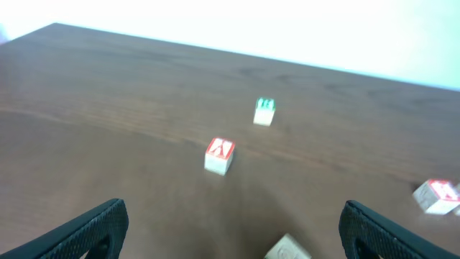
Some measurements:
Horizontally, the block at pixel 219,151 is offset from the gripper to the left.
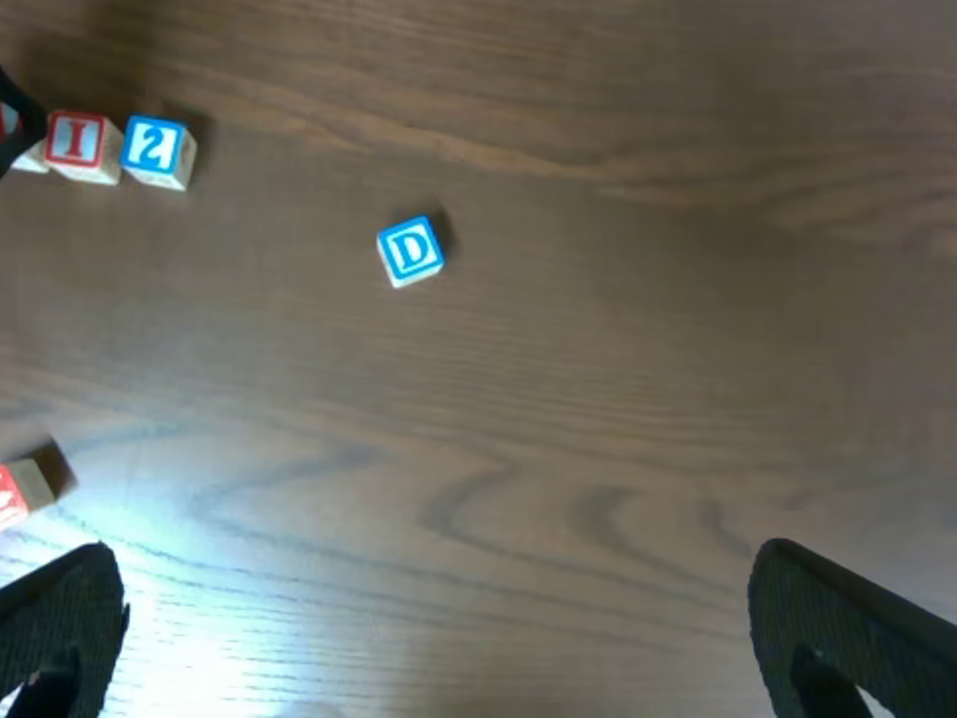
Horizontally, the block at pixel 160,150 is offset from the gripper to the left.
